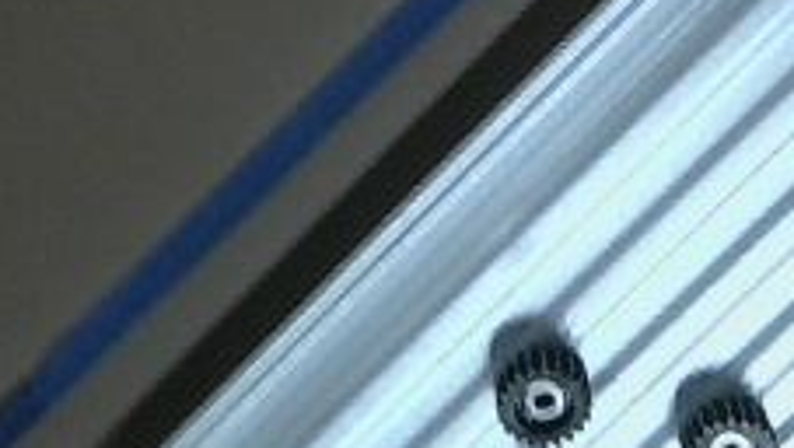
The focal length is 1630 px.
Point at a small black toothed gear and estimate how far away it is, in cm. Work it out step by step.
Location: (540, 383)
Edge pixels: (522, 352), (566, 440)
Apparent size = sqrt((566 - 522)^2 + (440 - 352)^2) = 98 px
True size: about 2.2 cm
Distance from the camera = focal length * true size / apparent size = 1630 * 2.2 / 98 = 36.6 cm
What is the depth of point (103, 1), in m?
0.359
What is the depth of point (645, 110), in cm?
36.0
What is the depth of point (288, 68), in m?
0.361
